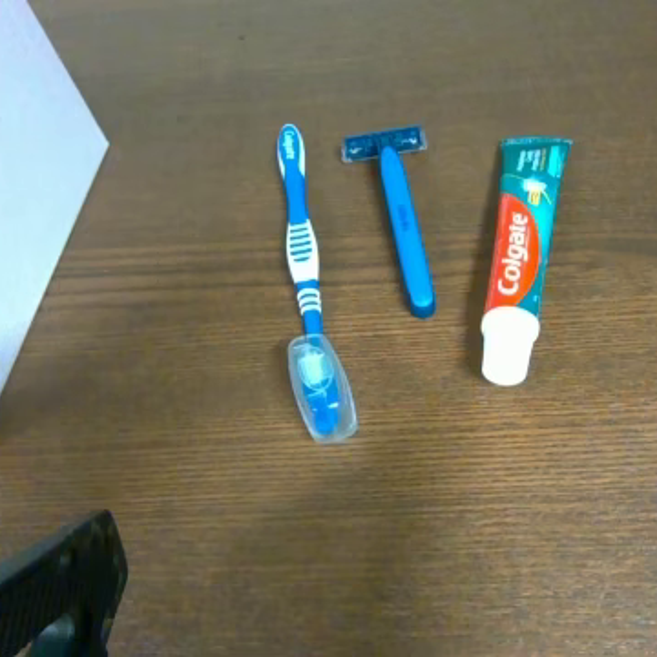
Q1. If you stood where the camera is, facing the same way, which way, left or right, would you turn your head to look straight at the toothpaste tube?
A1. right

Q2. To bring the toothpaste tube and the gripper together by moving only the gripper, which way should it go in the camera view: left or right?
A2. right

